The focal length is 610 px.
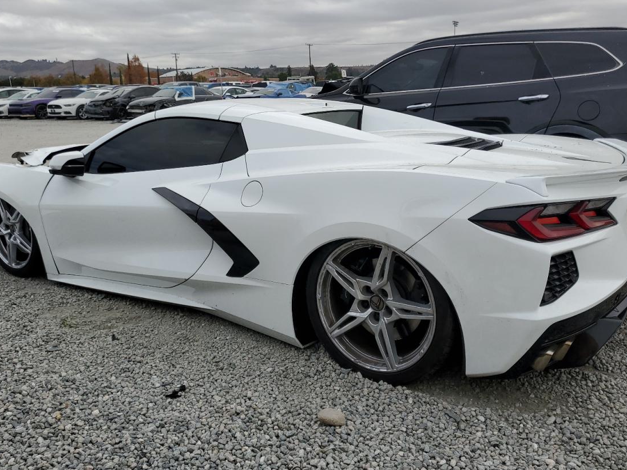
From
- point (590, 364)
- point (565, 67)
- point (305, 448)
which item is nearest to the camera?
point (305, 448)

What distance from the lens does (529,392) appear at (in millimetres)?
2843

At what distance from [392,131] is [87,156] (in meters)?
2.04

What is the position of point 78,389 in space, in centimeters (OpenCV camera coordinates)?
(-112, 74, 290)

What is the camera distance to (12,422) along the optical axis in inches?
103

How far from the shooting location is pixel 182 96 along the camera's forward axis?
2212 centimetres

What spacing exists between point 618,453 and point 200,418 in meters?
1.69

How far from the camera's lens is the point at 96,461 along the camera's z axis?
2.37 metres

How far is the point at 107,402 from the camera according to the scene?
2790 millimetres

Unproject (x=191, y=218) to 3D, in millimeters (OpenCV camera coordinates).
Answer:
(-673, -93, 3360)

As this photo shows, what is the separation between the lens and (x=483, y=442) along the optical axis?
8.07 feet

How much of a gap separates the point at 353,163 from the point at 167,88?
72.2ft

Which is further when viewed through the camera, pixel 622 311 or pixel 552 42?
pixel 552 42

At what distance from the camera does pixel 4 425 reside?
2600 mm

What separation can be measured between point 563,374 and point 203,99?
20122 millimetres

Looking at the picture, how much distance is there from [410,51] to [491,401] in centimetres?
473

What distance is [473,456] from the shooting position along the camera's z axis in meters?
2.38

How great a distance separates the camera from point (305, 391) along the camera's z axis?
2878 millimetres

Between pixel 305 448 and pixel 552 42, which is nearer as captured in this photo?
pixel 305 448

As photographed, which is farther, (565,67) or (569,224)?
(565,67)

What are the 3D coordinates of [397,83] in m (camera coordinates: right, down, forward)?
(0.92, -1.66, 6.72)

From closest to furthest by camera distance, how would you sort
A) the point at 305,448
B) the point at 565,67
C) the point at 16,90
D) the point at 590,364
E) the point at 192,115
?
the point at 305,448, the point at 590,364, the point at 192,115, the point at 565,67, the point at 16,90

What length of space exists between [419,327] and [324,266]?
21.5 inches
